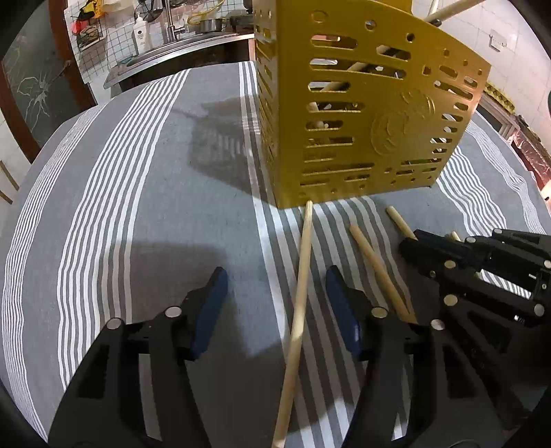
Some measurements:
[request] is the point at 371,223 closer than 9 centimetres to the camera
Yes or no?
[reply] No.
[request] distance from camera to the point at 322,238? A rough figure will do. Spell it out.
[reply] Thirteen centimetres.
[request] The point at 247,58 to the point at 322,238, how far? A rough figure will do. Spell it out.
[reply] Ninety-six centimetres.
